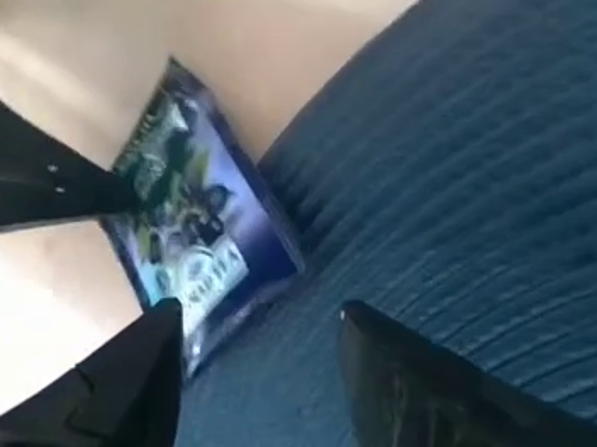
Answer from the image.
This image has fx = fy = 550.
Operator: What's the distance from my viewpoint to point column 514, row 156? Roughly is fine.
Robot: About 0.11 meters
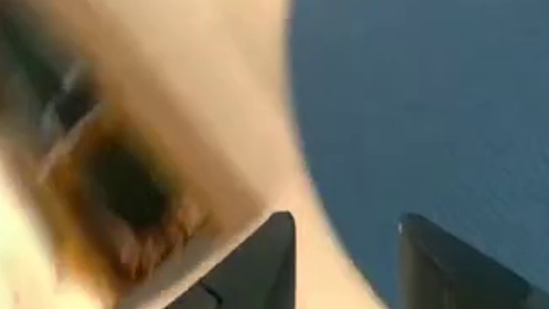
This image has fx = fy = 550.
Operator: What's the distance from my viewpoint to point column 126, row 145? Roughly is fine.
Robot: About 0.23 meters
